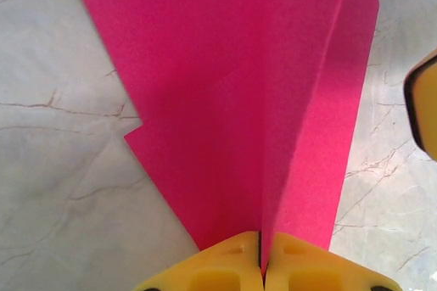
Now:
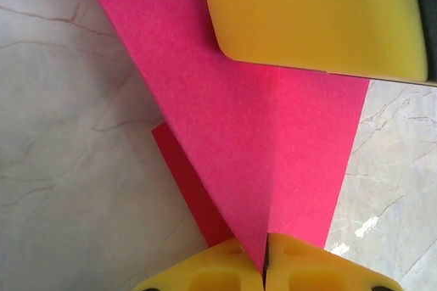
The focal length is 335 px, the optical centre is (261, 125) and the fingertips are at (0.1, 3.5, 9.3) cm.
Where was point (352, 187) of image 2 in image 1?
[359, 239]
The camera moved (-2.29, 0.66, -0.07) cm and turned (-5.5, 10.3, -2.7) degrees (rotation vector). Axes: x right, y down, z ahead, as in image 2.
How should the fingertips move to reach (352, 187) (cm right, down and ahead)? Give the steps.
In image 1: (359, 239)
Lens distortion: small
With the camera's turn undone = (359, 239) rotated by (5.5, -10.3, 2.7) degrees = (290, 204)
Disparity in x = 290 - 352 = -62 px
Pixels from centre = 290 - 261 = 29 px
Depth = (focal length · move right - pixels from centre · move ahead) / disparity = (335 · (-2.29) - 29 · (-0.07)) / (-62) = (-767.15 - (-2.03)) / (-62) = -765.12 / (-62) = 12.3 cm
Right of the camera = (x - centre x) · depth / focal length = (352 - 261) · 12.3 / 335 = 3.3 cm
Down from the camera = (y - centre y) · depth / focal length = (187 - 125) · 12.3 / 335 = 2.3 cm
From the fingertips = (right, down, depth) - fingertips = (3.3, 2.3, 12.3) - (0.1, 3.5, 9.3) = (3.2, -1.2, 3.0) cm
Between the fingers? no
